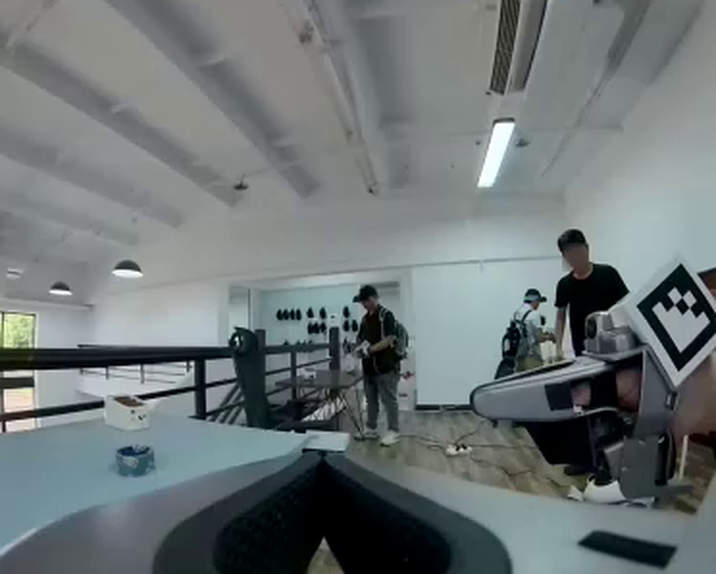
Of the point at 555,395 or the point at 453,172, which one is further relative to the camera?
the point at 453,172

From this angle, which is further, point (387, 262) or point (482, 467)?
point (387, 262)

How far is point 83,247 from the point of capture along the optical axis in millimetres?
4855

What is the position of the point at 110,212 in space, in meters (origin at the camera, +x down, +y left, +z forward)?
(-1.528, 4.636, 4.355)

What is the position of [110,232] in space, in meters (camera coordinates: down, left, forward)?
(-1.243, 5.009, 4.726)

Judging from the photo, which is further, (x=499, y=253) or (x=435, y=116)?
(x=499, y=253)

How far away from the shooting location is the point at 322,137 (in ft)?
12.056

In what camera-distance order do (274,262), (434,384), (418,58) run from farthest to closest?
(274,262), (434,384), (418,58)

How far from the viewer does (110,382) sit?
5.376 metres

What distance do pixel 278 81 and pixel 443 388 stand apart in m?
4.430

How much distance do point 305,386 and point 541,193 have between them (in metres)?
4.557

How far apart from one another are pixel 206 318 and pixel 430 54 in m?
5.370

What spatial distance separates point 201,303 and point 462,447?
5116mm

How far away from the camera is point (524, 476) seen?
5.971ft

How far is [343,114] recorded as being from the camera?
297.2 centimetres

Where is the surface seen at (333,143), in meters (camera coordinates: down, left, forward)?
(-1.970, 0.295, 3.802)

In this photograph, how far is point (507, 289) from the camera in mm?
4144

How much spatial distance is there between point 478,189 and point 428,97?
1.949m

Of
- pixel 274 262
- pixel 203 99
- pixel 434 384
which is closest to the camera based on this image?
pixel 203 99

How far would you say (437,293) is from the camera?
4.357 metres

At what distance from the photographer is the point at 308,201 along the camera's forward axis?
507.2 centimetres

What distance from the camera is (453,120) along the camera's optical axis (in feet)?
10.696

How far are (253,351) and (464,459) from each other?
2.028 m
